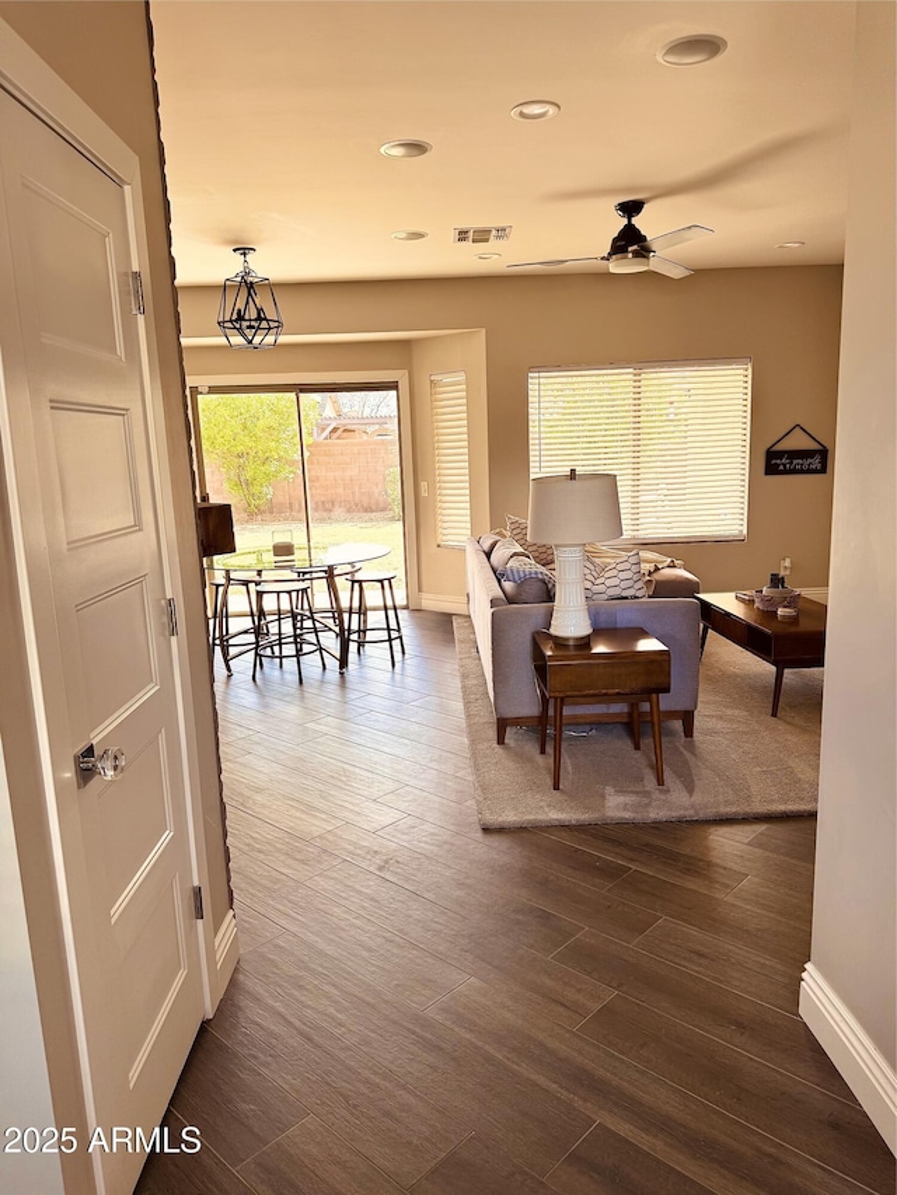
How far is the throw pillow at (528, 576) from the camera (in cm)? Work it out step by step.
Edges: (497, 579), (553, 579)
Actual size: about 30.5 cm
Size in pixels = 553 - 497 = 56 px
Focal length: about 830 px
Depth = focal length * actual size / size in pixels = 830 * 30.5 / 56 = 452.1 cm
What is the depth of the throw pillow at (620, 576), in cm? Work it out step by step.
Edges: (584, 578), (645, 578)
Actual size: about 31.6 cm
Size in pixels = 645 - 584 = 61 px
Depth = focal length * actual size / size in pixels = 830 * 31.6 / 61 = 430.0 cm
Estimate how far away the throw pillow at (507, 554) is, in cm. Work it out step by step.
Edges: (489, 562), (520, 546)
Actual size: about 21.4 cm
Size in pixels = sqrt((520 - 489)^2 + (562 - 546)^2) = 35 px
Depth = focal length * actual size / size in pixels = 830 * 21.4 / 35 = 507.5 cm
